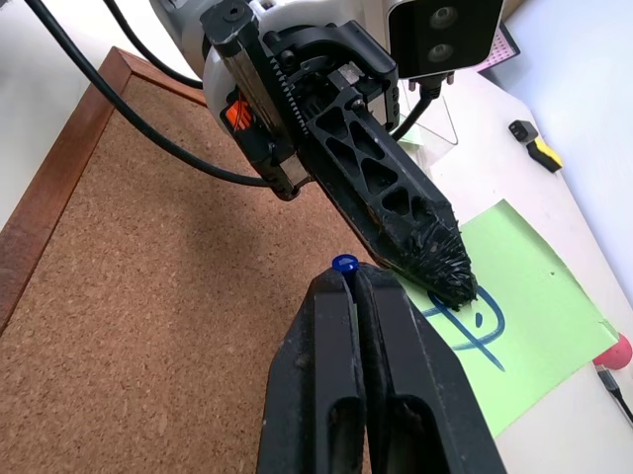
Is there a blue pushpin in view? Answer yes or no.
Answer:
Yes
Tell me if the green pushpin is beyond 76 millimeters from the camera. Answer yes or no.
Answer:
No green pushpin in view, so I can't say.
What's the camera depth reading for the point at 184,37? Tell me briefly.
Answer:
About 171 millimeters from the camera.
